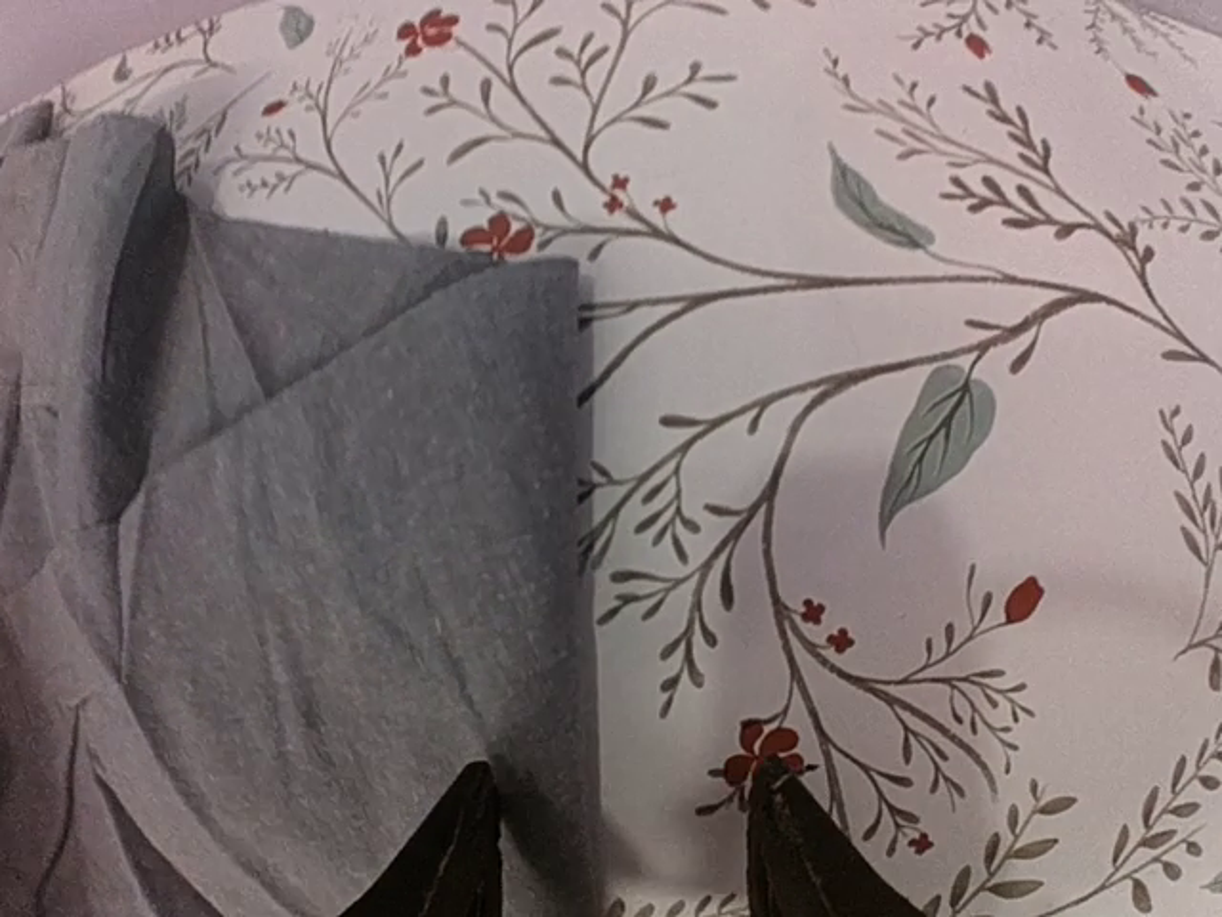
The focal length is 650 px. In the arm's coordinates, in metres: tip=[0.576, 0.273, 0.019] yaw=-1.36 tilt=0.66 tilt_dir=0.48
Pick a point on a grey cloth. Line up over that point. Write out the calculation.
Grey cloth: pixel (291, 444)
Spot straight below the gripper: (631, 774)
Offset right in the image ≈ -0.065 m
Offset up in the image ≈ 0.060 m
Image right, in the arm's axes = (cos(yaw), sin(yaw)) = (cos(-1.36), sin(-1.36)) = (0.209, -0.978)
Image up, in the arm's axes = (-sin(yaw), cos(yaw)) = (0.978, 0.209)
Move = offset right · image right + offset up · image up = -0.065 · (0.209, -0.978) + 0.060 · (0.978, 0.209) = (0.045, 0.076) m
New position = tip + move = (0.576, 0.273) + (0.045, 0.076) = (0.621, 0.349) m
Distance to move = √(0.045² + 0.076²) = 0.088 m
Lined up already (within 0.02 m)? 0.088 ≥ 0.02, so no
